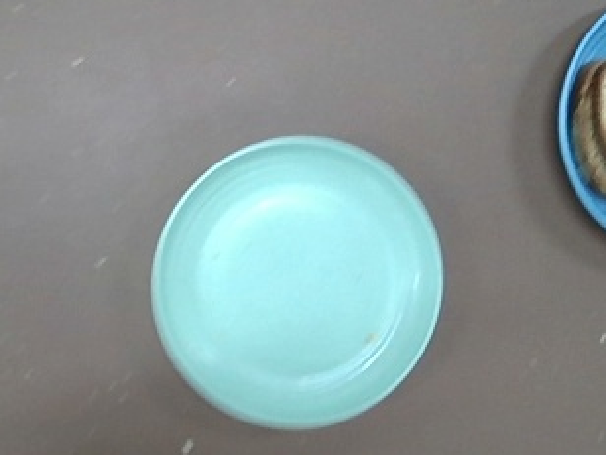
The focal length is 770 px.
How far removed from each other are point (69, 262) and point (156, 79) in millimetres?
142

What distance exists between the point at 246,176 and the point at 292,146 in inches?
1.44

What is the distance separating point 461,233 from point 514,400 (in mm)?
127

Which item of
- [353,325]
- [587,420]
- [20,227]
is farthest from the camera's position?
[587,420]

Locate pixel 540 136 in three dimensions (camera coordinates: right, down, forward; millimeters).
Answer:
(166, -64, 578)

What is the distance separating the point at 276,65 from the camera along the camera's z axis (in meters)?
0.543

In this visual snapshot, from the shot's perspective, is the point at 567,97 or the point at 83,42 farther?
the point at 567,97

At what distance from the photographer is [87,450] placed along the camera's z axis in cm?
52.4

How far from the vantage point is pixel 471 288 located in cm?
57.0

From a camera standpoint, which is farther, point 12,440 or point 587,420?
point 587,420

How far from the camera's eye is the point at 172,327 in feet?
1.693

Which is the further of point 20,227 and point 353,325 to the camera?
point 353,325

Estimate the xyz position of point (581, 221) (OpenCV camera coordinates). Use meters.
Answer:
(0.196, -0.004, 0.584)

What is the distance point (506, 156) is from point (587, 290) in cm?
11.3

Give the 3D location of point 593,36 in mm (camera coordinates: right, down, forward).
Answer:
(196, -131, 564)

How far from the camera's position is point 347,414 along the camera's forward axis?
536 mm

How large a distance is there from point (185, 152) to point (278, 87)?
0.080 m

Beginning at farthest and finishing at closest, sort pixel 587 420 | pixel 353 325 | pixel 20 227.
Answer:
pixel 587 420 → pixel 353 325 → pixel 20 227

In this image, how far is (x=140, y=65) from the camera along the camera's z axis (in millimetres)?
526

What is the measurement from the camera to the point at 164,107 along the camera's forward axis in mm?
530

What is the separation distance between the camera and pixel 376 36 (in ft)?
1.824

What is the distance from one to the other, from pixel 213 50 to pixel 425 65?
15.1 centimetres

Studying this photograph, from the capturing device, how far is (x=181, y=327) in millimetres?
520
